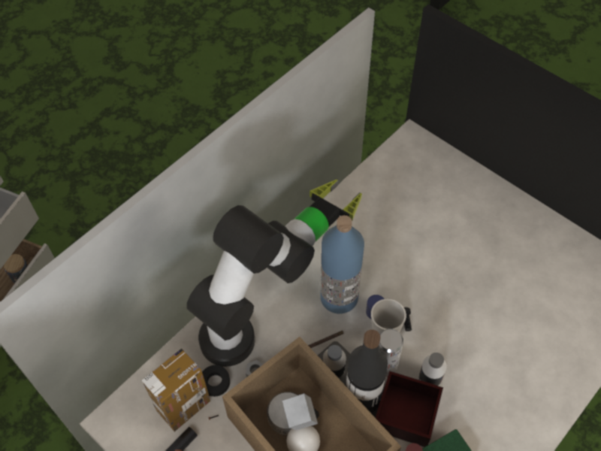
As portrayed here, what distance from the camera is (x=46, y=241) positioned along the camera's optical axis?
2857 mm

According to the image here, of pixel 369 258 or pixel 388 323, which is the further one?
pixel 369 258

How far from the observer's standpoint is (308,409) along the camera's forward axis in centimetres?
146.2

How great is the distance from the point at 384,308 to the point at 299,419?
13.04 inches

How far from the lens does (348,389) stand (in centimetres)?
151.2

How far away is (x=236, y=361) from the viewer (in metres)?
1.65

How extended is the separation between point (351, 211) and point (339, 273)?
0.616 ft

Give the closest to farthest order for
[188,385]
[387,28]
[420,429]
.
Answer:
[188,385] < [420,429] < [387,28]

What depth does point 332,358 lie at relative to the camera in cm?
156.9

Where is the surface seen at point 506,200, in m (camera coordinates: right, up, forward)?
(0.515, 0.063, 1.907)

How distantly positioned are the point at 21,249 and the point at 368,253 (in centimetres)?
135.8

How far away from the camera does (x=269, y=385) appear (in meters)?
1.61

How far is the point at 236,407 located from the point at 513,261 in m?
0.76

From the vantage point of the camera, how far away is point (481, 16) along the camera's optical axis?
3511 mm

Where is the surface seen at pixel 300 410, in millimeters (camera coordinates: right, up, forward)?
(1, -353, 1463)

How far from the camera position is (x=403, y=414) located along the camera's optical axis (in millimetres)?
1602

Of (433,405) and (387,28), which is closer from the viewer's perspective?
(433,405)
